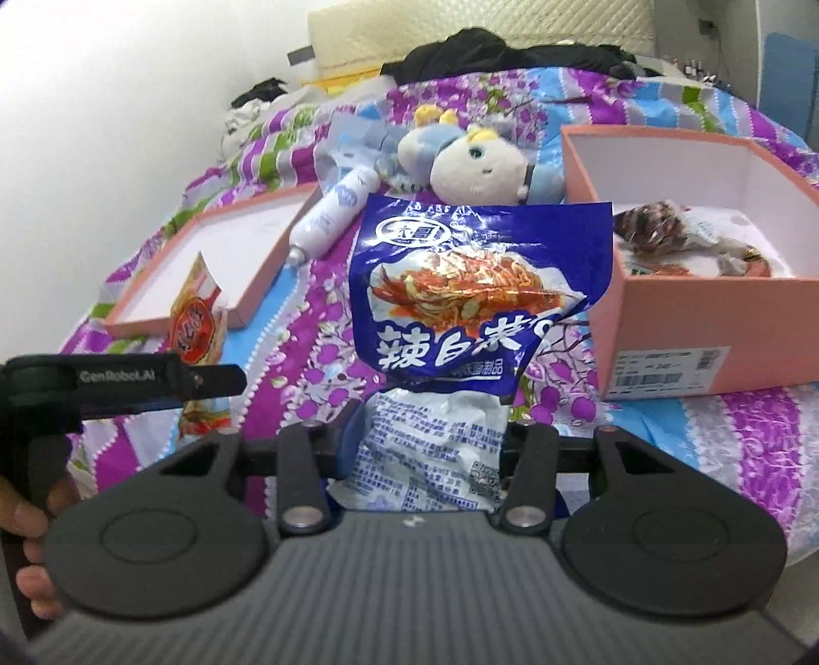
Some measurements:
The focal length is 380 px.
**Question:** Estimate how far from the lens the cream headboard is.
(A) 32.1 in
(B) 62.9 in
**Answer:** B

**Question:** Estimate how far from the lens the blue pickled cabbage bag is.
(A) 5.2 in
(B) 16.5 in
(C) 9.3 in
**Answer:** A

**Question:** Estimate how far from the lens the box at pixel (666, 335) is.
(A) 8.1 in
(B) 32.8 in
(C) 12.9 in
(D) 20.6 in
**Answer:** A

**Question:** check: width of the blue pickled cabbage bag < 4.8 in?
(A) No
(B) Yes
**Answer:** B

